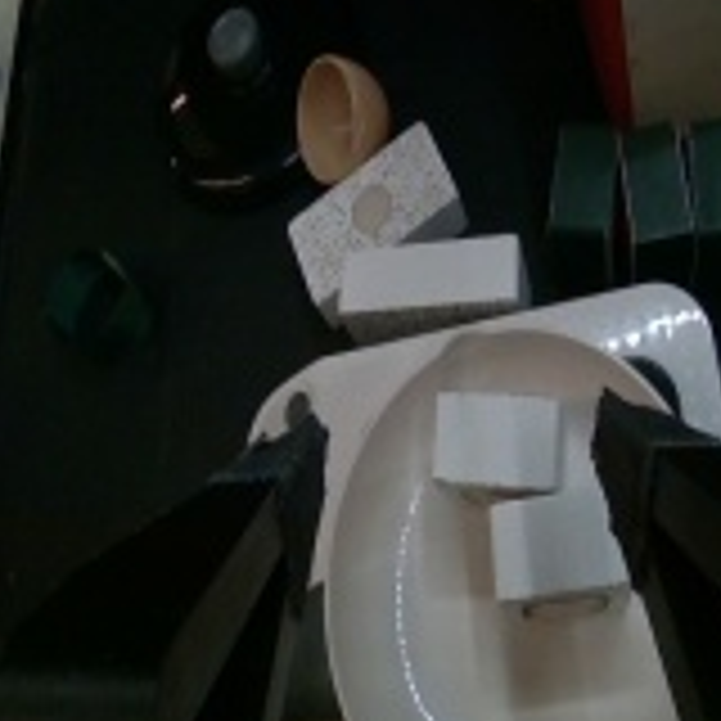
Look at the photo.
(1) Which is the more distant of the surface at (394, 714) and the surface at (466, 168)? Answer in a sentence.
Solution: The surface at (466, 168) is farther.
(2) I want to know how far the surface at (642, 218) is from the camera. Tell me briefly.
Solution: Around 28.9 centimetres.
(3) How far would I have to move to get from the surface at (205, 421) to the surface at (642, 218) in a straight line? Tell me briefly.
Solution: Approximately 23.8 centimetres.
